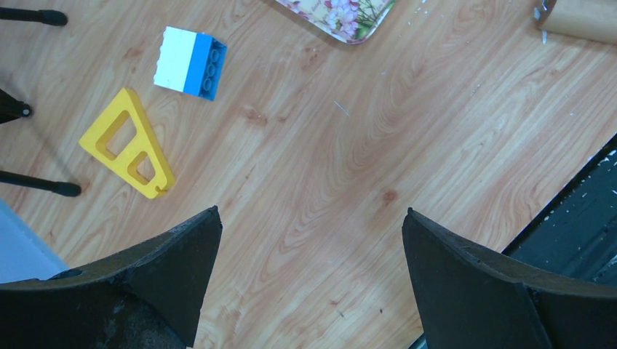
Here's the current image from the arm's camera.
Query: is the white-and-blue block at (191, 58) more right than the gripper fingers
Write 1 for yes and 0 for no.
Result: 0
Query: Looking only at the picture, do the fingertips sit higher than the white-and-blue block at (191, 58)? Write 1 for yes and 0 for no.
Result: 0
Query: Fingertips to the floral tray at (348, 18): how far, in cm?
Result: about 25.1 cm
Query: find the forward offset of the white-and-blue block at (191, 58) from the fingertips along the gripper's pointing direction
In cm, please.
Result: about 22.5 cm
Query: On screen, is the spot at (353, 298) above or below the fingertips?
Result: below
